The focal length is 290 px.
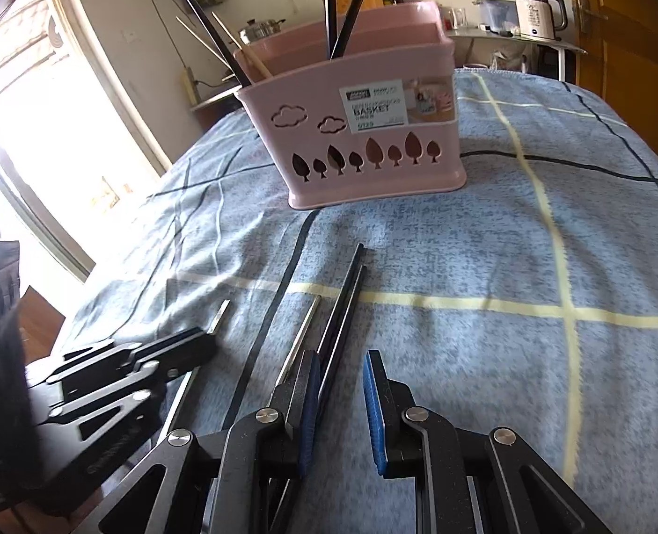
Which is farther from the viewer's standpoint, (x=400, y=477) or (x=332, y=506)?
(x=332, y=506)

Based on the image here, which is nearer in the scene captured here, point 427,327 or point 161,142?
point 427,327

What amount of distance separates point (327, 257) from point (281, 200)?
97mm

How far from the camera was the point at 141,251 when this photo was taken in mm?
292

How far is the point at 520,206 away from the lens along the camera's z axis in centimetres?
16.0

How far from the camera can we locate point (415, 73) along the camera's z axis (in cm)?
13.8

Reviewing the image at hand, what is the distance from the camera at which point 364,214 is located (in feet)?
0.658

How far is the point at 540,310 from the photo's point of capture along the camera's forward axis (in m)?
0.116

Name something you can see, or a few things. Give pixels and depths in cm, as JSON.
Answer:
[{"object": "white sticker", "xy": [375, 106], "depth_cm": 16.1}, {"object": "pink basket", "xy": [266, 128], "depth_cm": 18.4}]

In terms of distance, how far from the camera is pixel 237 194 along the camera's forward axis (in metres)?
0.283

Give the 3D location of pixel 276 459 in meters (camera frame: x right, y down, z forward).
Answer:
(-0.014, 0.050, 0.062)

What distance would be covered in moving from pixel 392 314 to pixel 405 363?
0.093 feet

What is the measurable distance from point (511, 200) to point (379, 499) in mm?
194

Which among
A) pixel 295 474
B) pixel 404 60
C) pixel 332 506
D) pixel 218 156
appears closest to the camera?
pixel 295 474

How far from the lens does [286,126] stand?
181mm

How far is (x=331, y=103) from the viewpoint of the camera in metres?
0.163

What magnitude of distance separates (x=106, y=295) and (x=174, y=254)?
0.124m

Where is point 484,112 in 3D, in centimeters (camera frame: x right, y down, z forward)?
(17.4, -18.1, 26.1)
